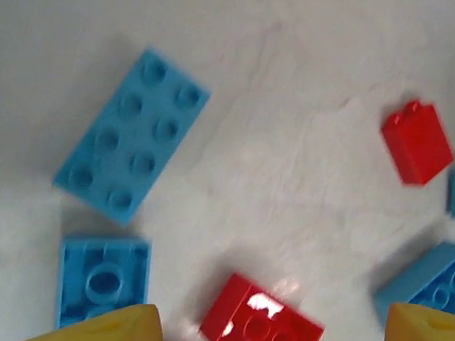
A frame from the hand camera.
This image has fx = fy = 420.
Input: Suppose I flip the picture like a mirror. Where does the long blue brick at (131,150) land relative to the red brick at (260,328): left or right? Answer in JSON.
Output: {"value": "right"}
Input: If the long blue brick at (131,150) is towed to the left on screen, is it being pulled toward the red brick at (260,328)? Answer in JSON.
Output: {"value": "no"}
